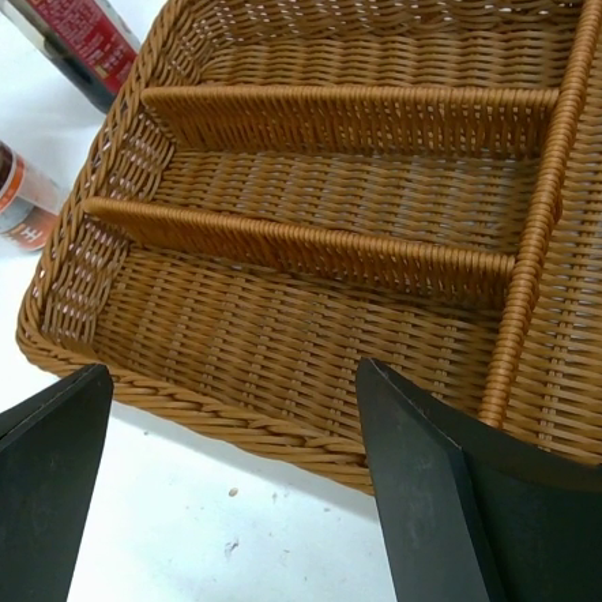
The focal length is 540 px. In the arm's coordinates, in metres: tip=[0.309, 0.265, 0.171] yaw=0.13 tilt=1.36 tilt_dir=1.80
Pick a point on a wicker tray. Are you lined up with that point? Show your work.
Wicker tray: pixel (319, 187)
Where the gripper would land if lowered vertically: (329, 437)
Offset right in the image: about -0.009 m
Offset up in the image: about 0.165 m
Image right, in the arm's axes = (cos(yaw), sin(yaw)) = (cos(0.13), sin(0.13)) = (0.992, 0.130)
Image up, in the arm's axes = (-sin(yaw), cos(yaw)) = (-0.130, 0.992)
Move = offset right * image right + offset up * image up = -0.009 * (0.992, 0.130) + 0.165 * (-0.130, 0.992) = (-0.030, 0.163) m
New position = tip + move = (0.309, 0.265) + (-0.030, 0.163) = (0.279, 0.428) m
Distance to move = sqrt((-0.030)^2 + 0.163^2) = 0.166 m
Lined up (within 0.02 m)? 0.166 >= 0.02, so no
